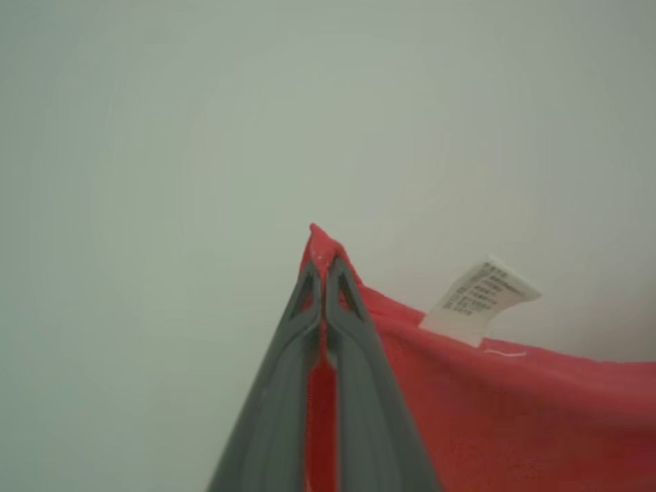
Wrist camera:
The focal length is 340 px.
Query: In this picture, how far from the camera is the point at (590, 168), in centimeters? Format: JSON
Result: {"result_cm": 40.4}
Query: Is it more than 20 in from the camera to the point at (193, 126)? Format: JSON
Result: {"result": false}
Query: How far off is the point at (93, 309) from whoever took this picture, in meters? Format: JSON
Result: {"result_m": 0.261}
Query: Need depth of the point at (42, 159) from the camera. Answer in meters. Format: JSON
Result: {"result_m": 0.280}
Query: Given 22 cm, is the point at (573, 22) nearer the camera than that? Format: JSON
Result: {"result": false}
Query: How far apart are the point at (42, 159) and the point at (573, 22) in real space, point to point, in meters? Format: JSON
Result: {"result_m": 0.574}
